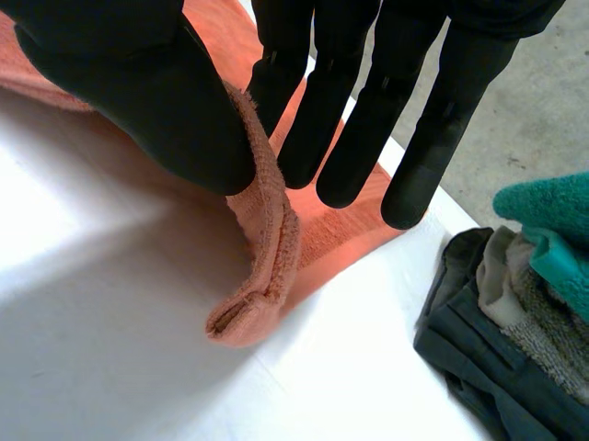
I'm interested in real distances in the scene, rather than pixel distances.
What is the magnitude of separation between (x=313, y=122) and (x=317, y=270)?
12.7cm

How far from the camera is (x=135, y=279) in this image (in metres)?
0.15

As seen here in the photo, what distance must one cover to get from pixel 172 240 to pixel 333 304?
106 mm

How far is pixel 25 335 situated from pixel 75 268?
1.20 inches

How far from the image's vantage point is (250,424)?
0.14m

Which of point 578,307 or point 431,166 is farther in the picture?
point 578,307

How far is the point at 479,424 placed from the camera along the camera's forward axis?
237 millimetres

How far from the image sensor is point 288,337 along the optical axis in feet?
0.61

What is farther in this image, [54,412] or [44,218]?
[44,218]

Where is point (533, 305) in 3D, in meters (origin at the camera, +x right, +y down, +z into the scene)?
(0.155, 0.056, 0.230)

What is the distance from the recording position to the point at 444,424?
0.22 m

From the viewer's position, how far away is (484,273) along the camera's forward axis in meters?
0.28

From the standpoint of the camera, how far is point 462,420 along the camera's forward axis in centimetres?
23.0

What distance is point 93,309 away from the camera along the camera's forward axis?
5.37 inches

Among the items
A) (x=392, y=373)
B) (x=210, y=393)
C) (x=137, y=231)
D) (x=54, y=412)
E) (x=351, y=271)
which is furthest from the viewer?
(x=351, y=271)

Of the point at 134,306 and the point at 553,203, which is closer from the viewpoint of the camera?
the point at 134,306

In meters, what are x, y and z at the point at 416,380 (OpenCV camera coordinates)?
(0.079, 0.104, 0.228)

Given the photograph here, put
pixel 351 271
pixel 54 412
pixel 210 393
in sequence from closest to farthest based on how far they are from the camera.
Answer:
pixel 54 412, pixel 210 393, pixel 351 271

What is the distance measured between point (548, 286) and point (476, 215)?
1.365 ft

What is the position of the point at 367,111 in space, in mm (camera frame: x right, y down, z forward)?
(28, -38, 131)

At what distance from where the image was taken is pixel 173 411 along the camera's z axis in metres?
0.13

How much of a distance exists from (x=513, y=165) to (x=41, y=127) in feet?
2.02

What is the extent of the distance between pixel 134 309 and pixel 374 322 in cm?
15.5
